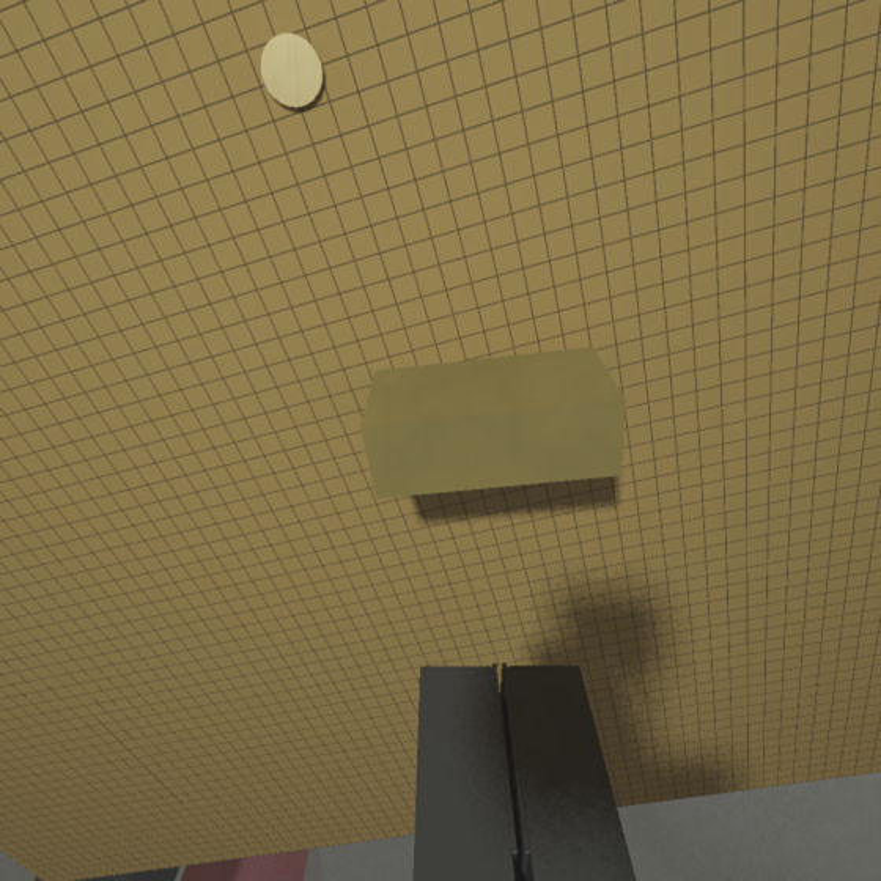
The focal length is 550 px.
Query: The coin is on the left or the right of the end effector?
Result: left
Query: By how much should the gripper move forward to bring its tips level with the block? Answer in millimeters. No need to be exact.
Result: 101
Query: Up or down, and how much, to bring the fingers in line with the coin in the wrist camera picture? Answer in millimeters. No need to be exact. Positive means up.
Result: 111
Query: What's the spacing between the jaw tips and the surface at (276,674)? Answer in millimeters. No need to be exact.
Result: 270
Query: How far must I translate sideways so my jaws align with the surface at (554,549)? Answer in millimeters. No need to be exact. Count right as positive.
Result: 48
